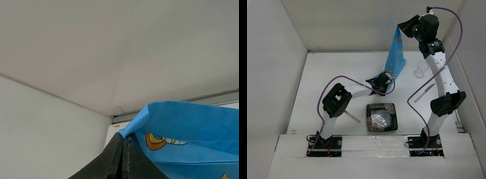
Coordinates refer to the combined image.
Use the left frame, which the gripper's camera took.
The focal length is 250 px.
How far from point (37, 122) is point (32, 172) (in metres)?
0.161

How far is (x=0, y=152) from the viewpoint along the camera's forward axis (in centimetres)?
74.8

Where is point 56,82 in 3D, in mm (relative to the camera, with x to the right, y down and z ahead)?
(-192, -20, 787)

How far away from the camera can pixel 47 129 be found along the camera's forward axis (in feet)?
2.775

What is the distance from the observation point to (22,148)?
78.6 cm

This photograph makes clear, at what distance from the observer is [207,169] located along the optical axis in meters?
0.171

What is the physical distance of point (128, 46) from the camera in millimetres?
538

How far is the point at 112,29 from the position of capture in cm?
49.5

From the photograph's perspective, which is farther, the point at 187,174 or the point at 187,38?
the point at 187,38

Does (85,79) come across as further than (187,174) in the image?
Yes

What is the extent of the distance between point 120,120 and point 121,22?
52.9 centimetres

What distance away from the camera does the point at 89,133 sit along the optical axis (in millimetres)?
933

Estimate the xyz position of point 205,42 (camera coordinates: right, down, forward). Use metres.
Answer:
(0.162, -0.088, 0.469)

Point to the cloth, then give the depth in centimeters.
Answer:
(222,140), 18.2 centimeters

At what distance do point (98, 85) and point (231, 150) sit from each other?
0.581 meters

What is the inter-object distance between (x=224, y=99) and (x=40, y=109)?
0.574 m

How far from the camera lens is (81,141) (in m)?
0.908

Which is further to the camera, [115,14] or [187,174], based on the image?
[115,14]
